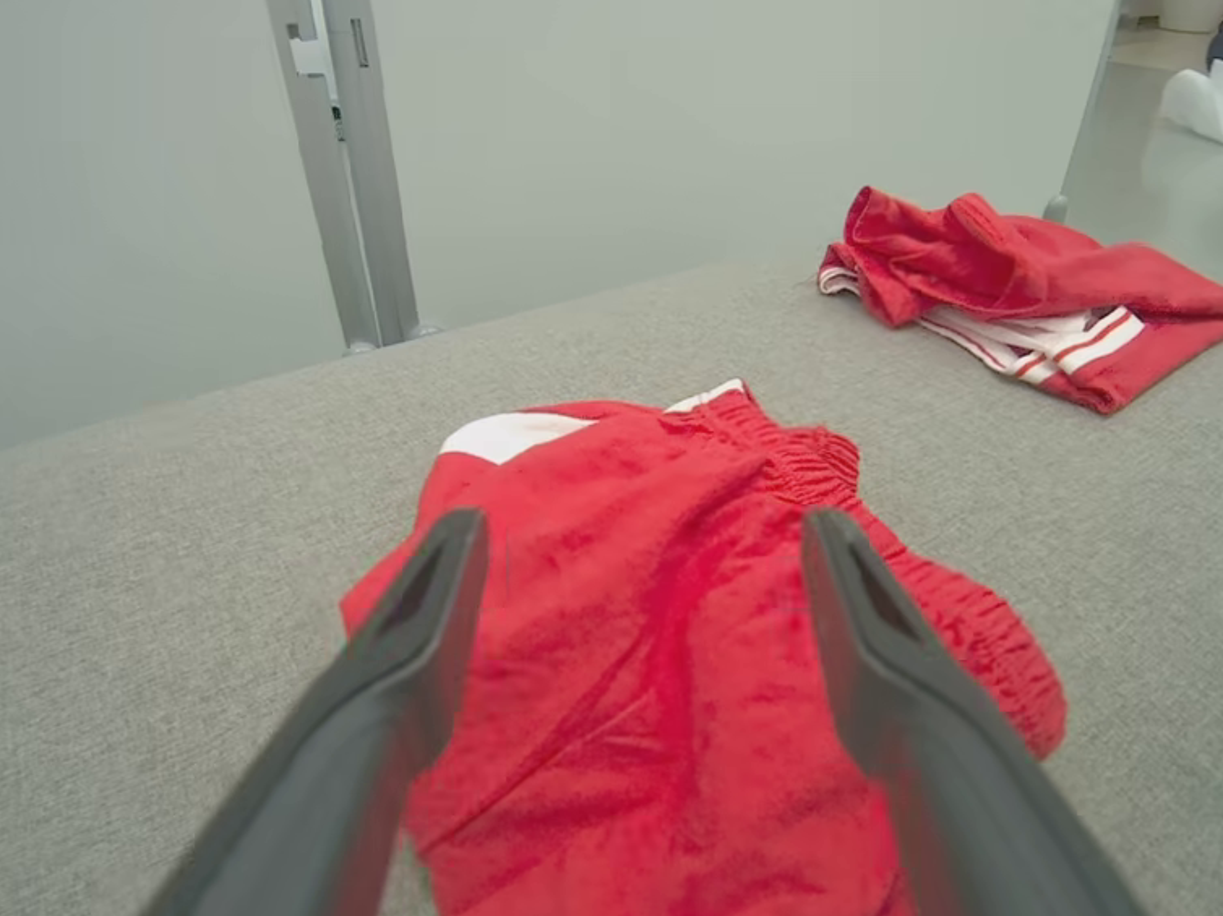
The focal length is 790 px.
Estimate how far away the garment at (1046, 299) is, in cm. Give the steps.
Real size ≈ 19.9 cm
Endpoints: (847, 220), (1193, 357)
Apparent size = √((1193 - 847)² + (357 - 220)²) = 372 px
Depth = focal length × real size / apparent size = 790 × 19.9 / 372 = 42.3 cm
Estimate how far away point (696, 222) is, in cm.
89.5
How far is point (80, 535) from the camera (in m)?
0.301
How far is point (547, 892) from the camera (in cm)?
16.5
